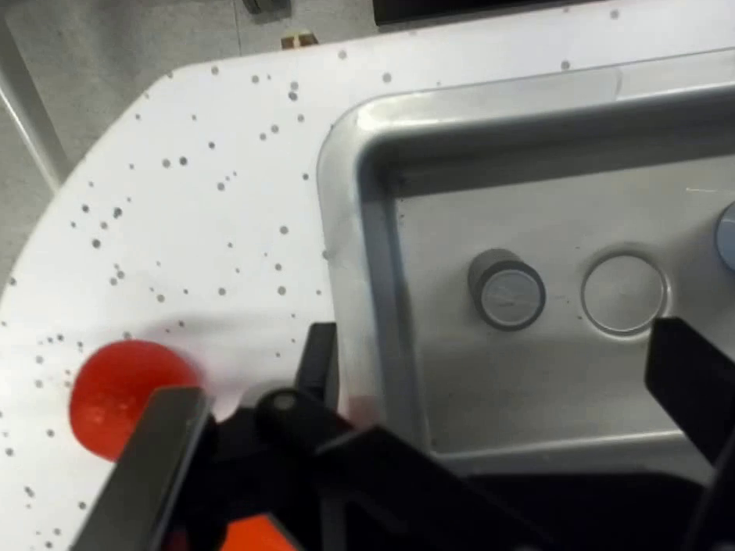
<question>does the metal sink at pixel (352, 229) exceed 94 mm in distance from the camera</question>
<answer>Yes.</answer>
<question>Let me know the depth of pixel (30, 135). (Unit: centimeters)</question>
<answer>About 68.2 cm.</answer>
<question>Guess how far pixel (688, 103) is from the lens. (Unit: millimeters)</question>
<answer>Maybe 197 mm.</answer>
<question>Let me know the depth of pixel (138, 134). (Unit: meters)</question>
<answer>0.219 m or so.</answer>
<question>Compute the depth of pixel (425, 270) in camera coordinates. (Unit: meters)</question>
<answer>Close to 0.271 m.</answer>
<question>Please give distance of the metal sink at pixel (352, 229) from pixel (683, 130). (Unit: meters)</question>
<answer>Straight line: 0.157 m.</answer>
